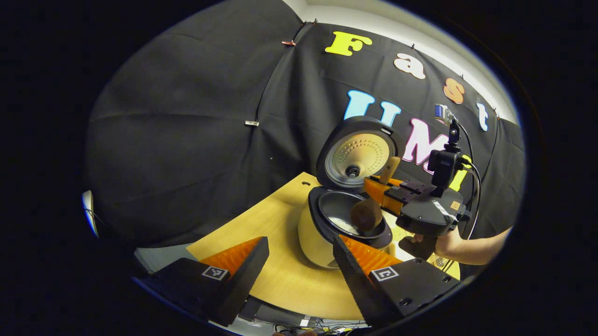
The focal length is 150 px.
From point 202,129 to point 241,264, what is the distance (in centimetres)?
69.4

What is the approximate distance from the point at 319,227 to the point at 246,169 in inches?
31.45

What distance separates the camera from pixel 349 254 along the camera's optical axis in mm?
101

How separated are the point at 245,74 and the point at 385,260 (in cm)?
90.0

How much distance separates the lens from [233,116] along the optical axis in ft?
2.299

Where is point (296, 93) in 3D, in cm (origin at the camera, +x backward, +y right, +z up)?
(-81.6, -1.6, 54.2)

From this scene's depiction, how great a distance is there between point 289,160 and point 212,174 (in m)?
0.488

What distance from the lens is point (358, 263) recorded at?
8.5 centimetres

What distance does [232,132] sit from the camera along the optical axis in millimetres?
747

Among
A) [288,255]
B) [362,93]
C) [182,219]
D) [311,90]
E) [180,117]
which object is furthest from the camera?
[311,90]

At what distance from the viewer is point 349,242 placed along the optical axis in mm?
123

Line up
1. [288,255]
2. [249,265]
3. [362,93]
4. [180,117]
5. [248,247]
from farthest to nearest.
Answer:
[362,93] → [180,117] → [288,255] → [248,247] → [249,265]

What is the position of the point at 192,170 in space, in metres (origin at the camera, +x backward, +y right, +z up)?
(-0.597, -0.526, -0.002)

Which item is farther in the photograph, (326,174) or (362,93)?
(362,93)

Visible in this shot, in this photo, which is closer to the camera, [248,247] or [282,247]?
[248,247]

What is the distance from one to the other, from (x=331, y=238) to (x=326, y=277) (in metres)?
0.168

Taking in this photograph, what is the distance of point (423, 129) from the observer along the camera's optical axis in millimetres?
634

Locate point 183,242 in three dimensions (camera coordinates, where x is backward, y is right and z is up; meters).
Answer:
(-0.620, -0.734, -0.520)

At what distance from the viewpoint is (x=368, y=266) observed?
3.02 inches

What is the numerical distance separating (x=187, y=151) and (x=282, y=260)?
0.625 meters

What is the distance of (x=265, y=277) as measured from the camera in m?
0.251

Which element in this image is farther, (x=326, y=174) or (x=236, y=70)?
(x=236, y=70)

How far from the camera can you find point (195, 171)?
622mm
